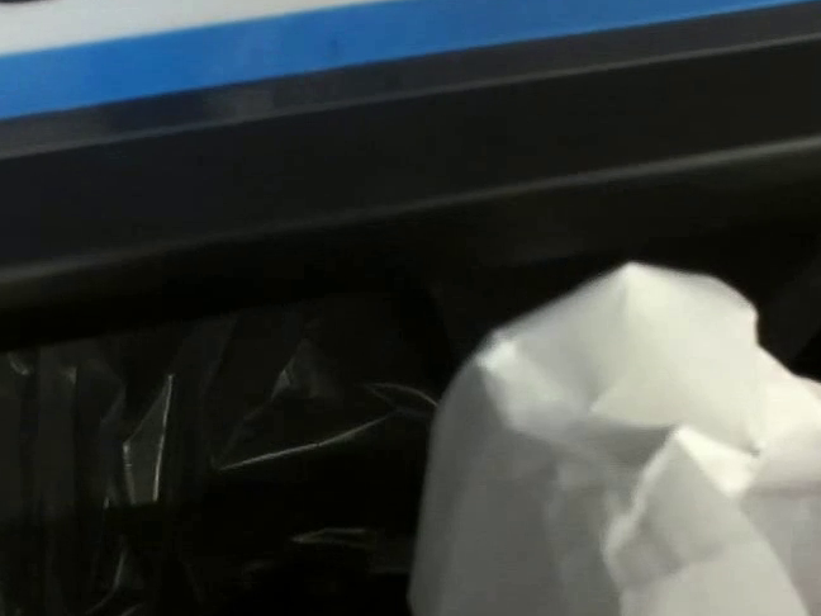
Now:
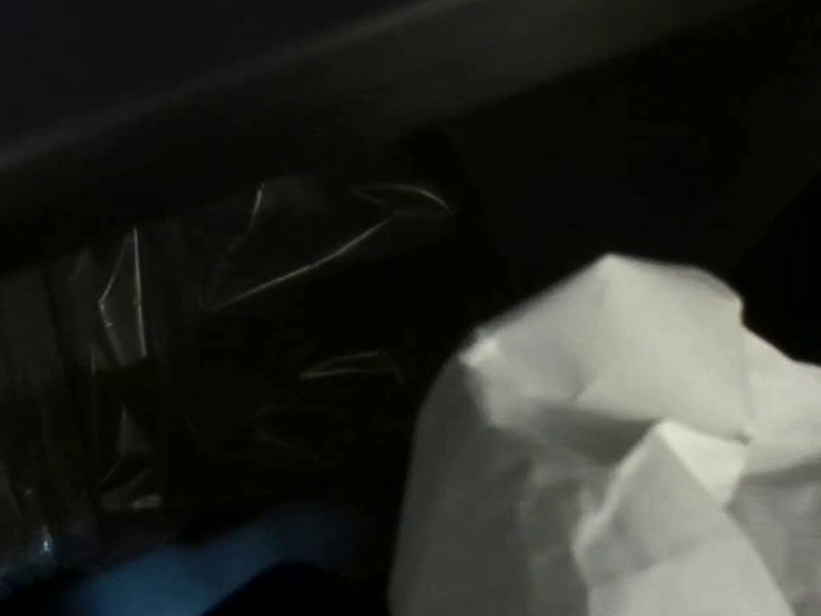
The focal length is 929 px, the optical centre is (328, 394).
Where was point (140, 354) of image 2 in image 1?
[151, 496]
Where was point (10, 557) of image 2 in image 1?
out of view
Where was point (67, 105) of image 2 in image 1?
[275, 205]
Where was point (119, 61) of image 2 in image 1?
[308, 187]
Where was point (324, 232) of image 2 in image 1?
[333, 416]
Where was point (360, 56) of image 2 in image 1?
[443, 207]
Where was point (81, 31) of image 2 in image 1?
[289, 168]
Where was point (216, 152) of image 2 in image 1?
[349, 248]
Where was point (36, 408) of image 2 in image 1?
[44, 533]
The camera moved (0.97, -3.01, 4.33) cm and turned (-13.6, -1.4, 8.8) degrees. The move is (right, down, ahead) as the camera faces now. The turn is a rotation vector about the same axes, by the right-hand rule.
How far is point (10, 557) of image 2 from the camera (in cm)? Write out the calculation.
Same point in image 1: out of view, so can't triangulate
Estimated depth ≈ 45.5 cm
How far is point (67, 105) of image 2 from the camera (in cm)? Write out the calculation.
Same point in image 1: (275, 205)
Lens distortion: small
With the camera's turn undone = (275, 205) rotated by (13.6, 1.4, -8.8) degrees = (246, -30)
Shift in x = 246 - 67 = 179 px
Pixels from centre = 246 - 328 = -82 px
Depth = (focal length * move right - pixels from centre * move ahead) / shift = (929 * 0.97 - (-82) * 4.33) / 179 = (901.13 - (-355.06)) / 179 = 1256.19 / 179 = 7.0 cm
